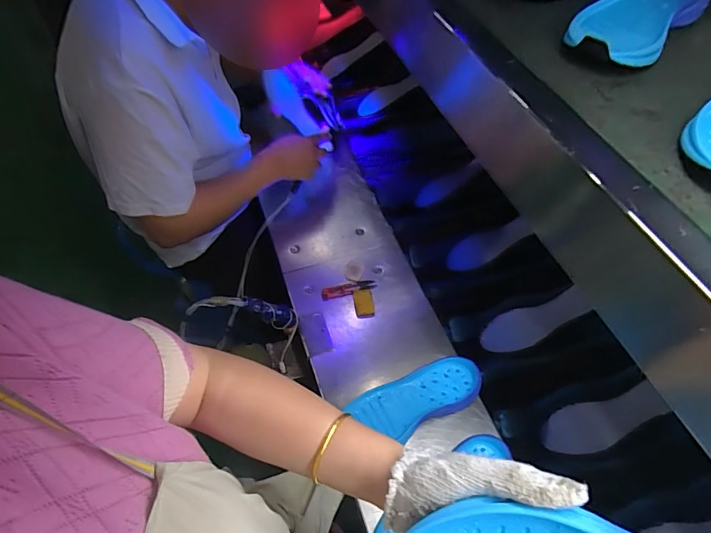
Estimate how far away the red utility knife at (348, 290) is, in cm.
83.5
